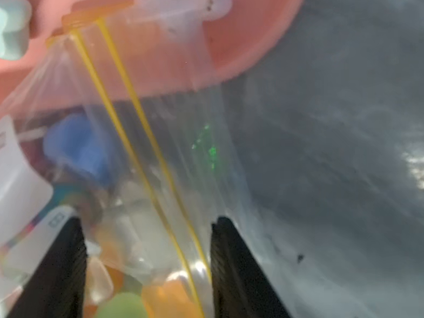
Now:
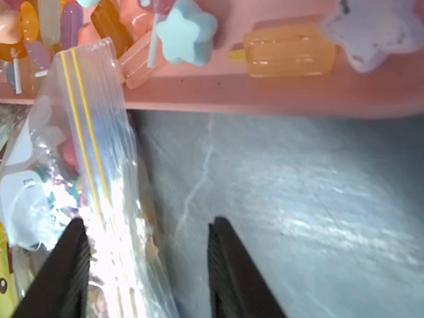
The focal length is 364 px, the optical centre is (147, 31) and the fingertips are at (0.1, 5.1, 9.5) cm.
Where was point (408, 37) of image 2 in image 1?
[215, 3]
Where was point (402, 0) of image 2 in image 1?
out of view
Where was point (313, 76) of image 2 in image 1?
[135, 55]
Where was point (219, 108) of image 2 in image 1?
[39, 106]
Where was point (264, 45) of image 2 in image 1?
[84, 28]
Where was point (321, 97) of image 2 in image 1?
[143, 76]
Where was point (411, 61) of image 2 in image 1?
[221, 26]
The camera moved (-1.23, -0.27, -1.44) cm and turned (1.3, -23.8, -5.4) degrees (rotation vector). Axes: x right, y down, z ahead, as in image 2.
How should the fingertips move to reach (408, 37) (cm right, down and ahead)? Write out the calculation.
Match in image 1: (215, 3)
Lens distortion: small, but non-square pixels can throw off triangulation
Estimated depth ~ 8.5 cm
Right of the camera = (x - centre x) * depth / focal length = (408 - 147) * 8.5 / 364 = 6.1 cm
Down from the camera = (y - centre y) * depth / focal length = (37 - 31) * 8.5 / 364 = 0.1 cm
From the fingertips = (right, down, depth) - fingertips = (6.1, 0.1, 8.5) - (0.1, 5.1, 9.5) = (6.0, -5.0, -1.0) cm
Between the fingers? no
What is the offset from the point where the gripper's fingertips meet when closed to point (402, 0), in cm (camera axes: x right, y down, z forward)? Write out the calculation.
Match in image 1: out of view, so can't triangulate
Estimated depth ~ 8.6 cm
Right of the camera = (x - centre x) * depth / focal length = (402 - 147) * 8.6 / 364 = 6.0 cm
Down from the camera = (y - centre y) * depth / focal length = (0 - 31) * 8.6 / 364 = -0.7 cm
From the fingertips = (right, down, depth) - fingertips = (6.0, -0.7, 8.6) - (0.1, 5.1, 9.5) = (5.9, -5.8, -0.9) cm
Between the fingers? no
